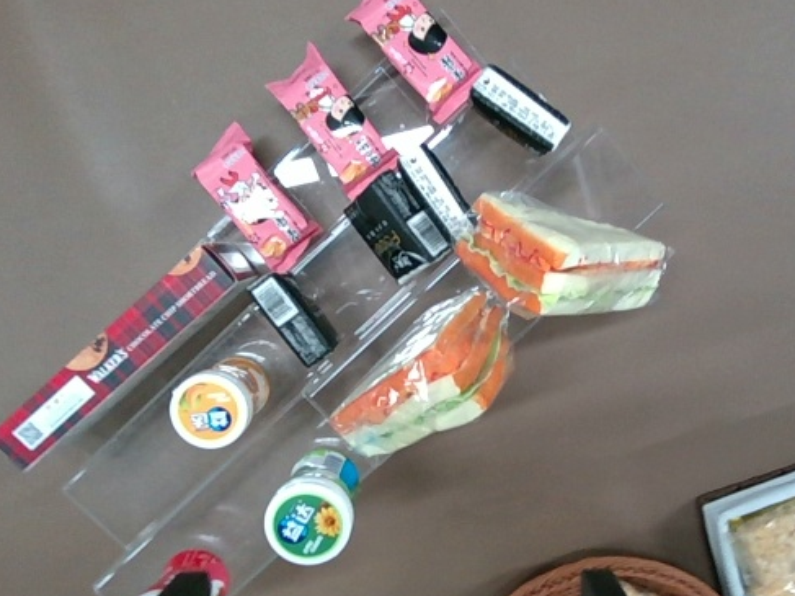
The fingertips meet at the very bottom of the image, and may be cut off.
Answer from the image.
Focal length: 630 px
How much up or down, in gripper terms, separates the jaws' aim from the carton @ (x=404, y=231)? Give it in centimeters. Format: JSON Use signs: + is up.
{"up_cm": 10.7}
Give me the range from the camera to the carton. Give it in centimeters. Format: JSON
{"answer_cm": 45.4}
